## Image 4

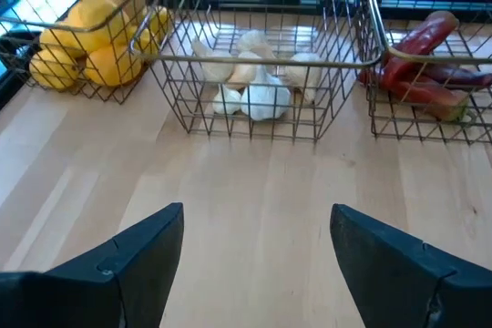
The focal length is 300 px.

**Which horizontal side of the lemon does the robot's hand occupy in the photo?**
Right.

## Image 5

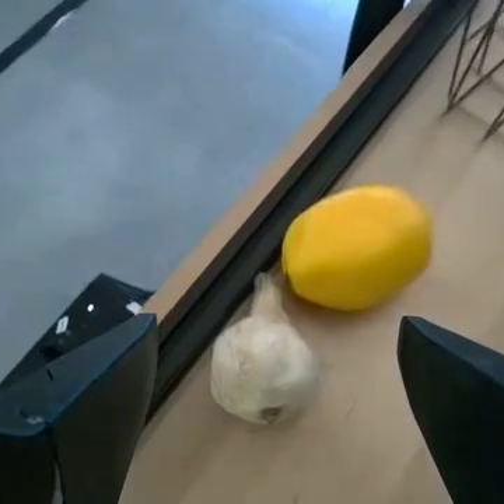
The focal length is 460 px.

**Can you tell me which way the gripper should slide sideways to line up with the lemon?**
Right.

